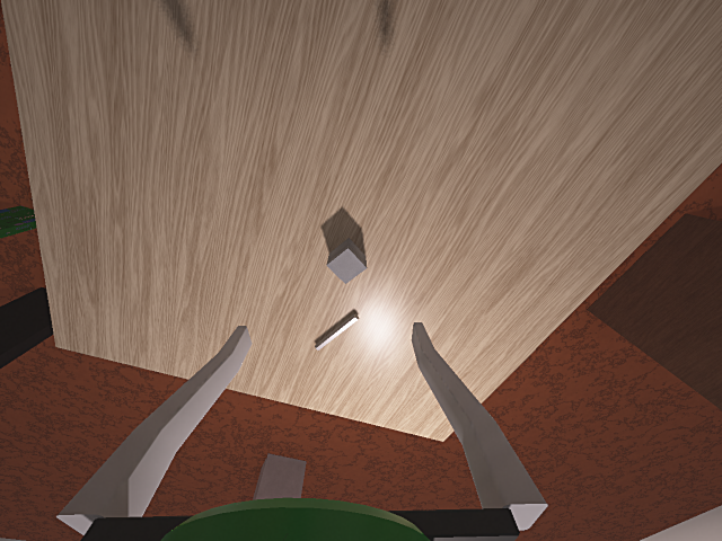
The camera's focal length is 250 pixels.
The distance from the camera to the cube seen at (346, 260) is 9.4in.
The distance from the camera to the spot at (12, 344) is 39.0in.
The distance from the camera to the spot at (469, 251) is 10.5in.
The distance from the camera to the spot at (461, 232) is 10.1in.
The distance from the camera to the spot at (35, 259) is 45.7in.
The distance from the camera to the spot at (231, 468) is 79.6in.
